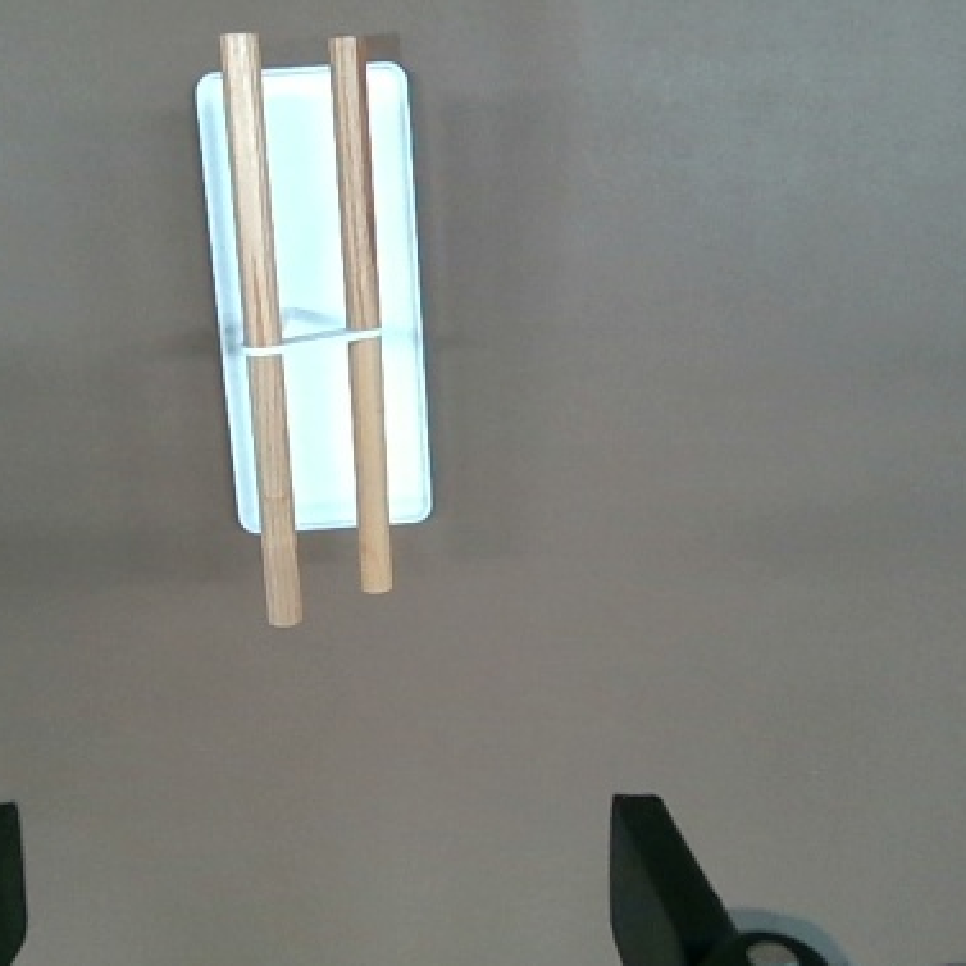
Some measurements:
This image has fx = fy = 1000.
<question>Along the line the hand is pointing, how far ahead of the fingertips does the rack at (316,203) lie, in centimeters? Return JSON.</question>
<answer>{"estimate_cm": 35.8}</answer>
<question>The rack at (316,203) sideways from the fingers: how far, in centimeters? Return JSON. Count left as positive.</question>
<answer>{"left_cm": 2.5}</answer>
<question>Which direction along the image's vertical axis must the gripper shift to point at the rack at (316,203)? Return JSON.</question>
<answer>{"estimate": "up"}</answer>
